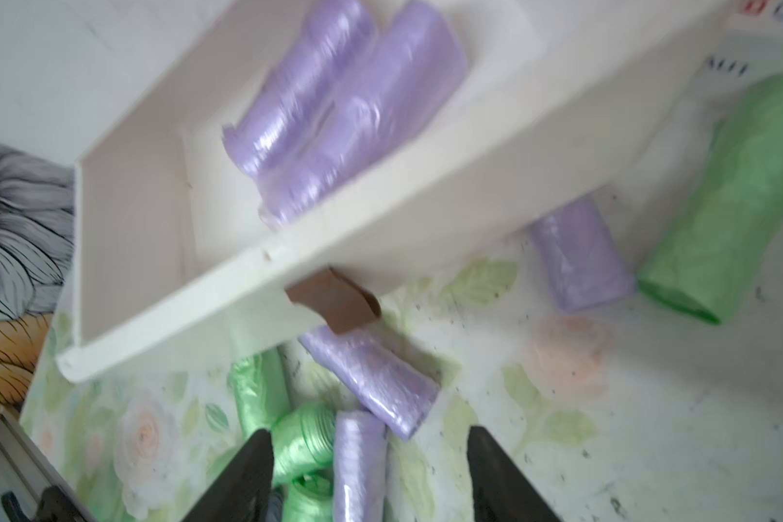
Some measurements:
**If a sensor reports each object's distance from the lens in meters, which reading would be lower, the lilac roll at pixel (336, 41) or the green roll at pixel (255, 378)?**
The lilac roll

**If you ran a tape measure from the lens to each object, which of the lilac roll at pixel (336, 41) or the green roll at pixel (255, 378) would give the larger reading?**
The green roll

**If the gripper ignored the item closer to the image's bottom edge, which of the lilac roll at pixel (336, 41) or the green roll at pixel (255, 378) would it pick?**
The lilac roll

